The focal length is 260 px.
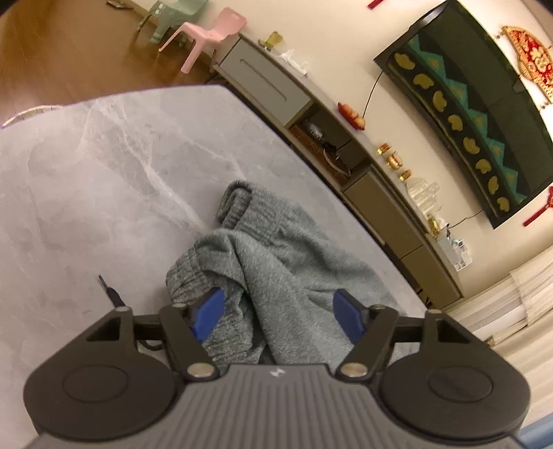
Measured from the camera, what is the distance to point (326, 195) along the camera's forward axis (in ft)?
1.73

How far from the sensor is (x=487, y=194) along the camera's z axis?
4.269 ft

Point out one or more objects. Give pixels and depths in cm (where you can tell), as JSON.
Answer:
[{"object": "small dark pin", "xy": [110, 292], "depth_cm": 16.5}, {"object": "low cabinet", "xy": [380, 200], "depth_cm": 134.7}, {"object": "garment", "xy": [276, 262]}, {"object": "grey marble table", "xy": [86, 180], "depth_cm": 19.4}, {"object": "dark hanging", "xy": [484, 114], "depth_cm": 107.3}, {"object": "green chair", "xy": [174, 19]}]

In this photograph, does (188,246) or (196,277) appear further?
(188,246)

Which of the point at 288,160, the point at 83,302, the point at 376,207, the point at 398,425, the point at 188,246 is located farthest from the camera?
the point at 376,207

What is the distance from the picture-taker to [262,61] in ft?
4.07

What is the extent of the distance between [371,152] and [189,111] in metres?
1.24

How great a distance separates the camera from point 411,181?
1538 millimetres

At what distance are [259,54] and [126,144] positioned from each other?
1.36 meters

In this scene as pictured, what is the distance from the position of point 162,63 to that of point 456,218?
2302 millimetres

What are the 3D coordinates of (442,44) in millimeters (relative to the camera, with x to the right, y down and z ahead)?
(970, -1131, 977)

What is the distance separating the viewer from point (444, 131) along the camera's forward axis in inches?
49.39

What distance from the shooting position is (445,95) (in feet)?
3.73

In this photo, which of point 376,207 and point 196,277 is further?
point 376,207

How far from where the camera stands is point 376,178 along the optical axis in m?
1.31

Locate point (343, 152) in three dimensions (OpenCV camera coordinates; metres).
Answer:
(0.406, -0.515, 1.518)

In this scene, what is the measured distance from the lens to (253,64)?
1.27 meters

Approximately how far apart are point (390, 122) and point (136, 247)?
1673 millimetres
